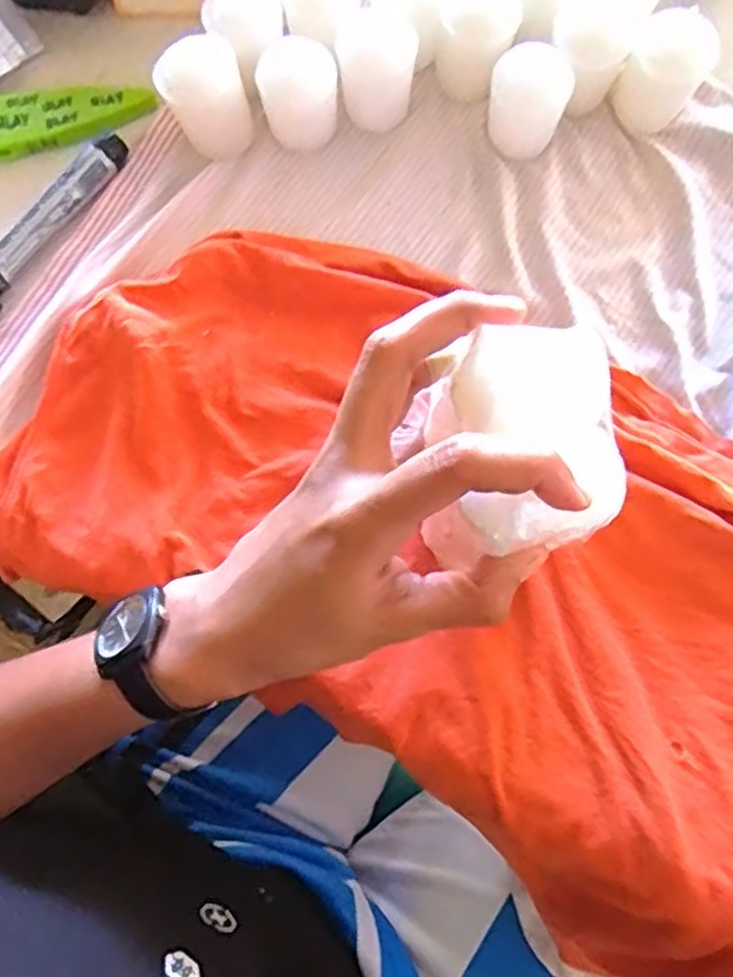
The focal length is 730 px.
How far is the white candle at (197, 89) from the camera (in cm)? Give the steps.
Edge pixels: (178, 40), (244, 151)
Physical size ~ 6.4 cm
Size in pixels = sqrt((244 - 178)**2 + (151 - 40)**2) = 129 px
Distance = focal length * physical size / size in pixels = 730 * 6.4 / 129 = 36.2 cm
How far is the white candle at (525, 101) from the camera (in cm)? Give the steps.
Edge pixels: (529, 41), (529, 159)
Physical size ~ 5.9 cm
Size in pixels = 159 - 41 = 118 px
Distance = focal length * physical size / size in pixels = 730 * 5.9 / 118 = 36.5 cm
